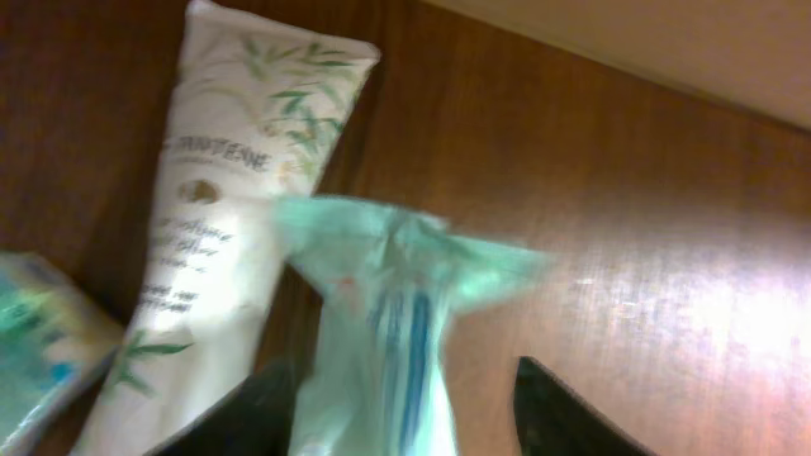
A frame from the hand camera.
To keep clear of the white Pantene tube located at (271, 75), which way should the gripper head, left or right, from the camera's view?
right
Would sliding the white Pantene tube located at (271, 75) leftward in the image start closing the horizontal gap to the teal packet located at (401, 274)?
no
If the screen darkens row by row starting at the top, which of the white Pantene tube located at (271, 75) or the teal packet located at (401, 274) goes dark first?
the white Pantene tube
